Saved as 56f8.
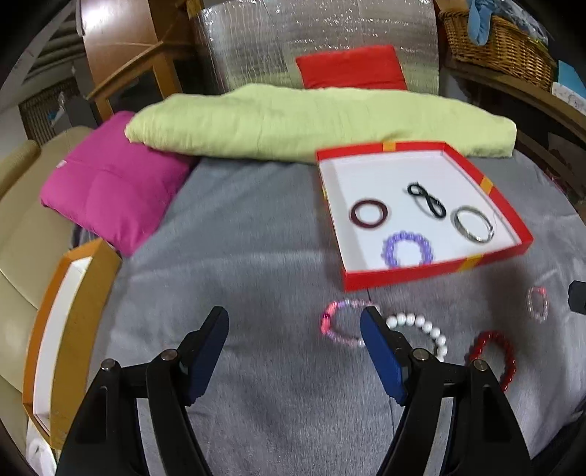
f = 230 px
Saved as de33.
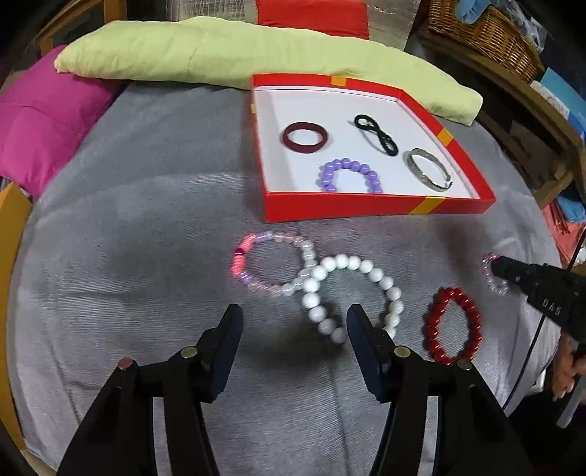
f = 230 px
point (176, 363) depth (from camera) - 6 cm
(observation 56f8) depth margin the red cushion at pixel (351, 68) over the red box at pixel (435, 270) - 43 cm
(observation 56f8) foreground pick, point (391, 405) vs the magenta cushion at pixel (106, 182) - point (391, 405)
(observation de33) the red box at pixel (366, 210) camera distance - 16 cm
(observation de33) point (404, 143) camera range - 23 cm
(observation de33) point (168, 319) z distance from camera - 12 cm
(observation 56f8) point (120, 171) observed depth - 32 cm
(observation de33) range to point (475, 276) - 16 cm
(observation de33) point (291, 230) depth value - 16 cm
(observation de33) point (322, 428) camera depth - 10 cm
